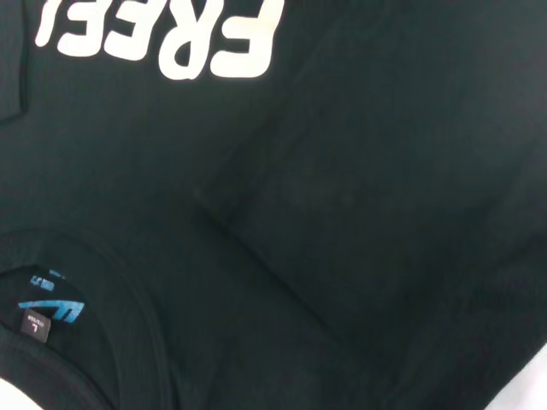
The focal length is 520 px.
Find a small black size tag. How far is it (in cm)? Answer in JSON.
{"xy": [35, 325], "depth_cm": 27.5}
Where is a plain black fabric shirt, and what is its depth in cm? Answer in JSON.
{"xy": [310, 234], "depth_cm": 22.7}
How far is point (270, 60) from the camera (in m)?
0.259
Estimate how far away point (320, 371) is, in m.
0.211
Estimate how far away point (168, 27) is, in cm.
29.2
